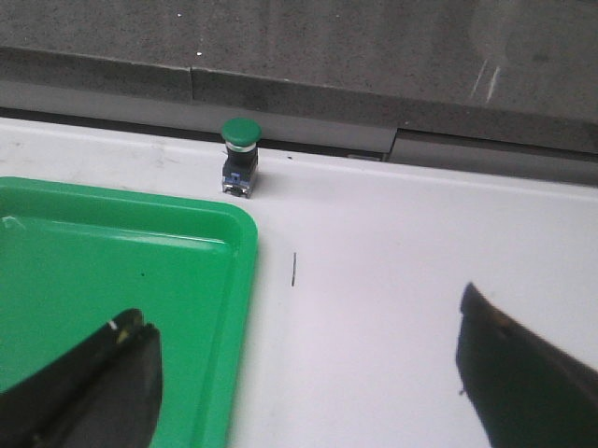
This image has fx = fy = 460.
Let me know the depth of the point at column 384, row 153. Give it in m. ~0.549 metres
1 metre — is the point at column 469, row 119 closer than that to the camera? Yep
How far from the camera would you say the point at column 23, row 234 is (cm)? ~41.5 centimetres
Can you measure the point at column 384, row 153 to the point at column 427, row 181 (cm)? ~6.0 centimetres
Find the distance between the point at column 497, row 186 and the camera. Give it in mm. ~540 millimetres
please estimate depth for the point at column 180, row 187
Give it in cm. ~47.9 centimetres
